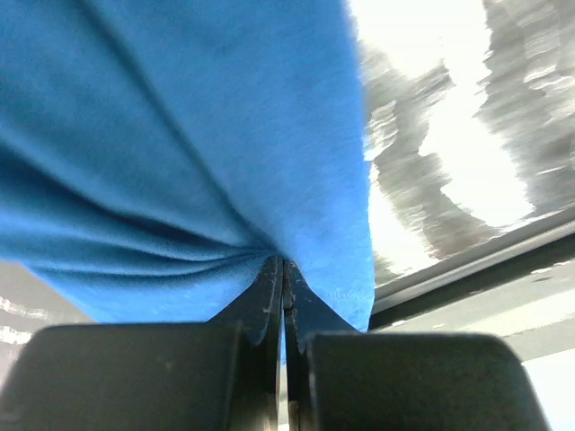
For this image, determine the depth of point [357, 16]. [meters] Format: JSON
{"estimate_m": 0.098}
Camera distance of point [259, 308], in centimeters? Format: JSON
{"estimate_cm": 8.7}
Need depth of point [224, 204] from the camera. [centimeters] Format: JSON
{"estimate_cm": 14.1}
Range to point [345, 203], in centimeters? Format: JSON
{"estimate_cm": 14.2}
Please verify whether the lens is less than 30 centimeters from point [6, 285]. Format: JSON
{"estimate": true}
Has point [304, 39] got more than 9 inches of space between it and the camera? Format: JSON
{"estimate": false}
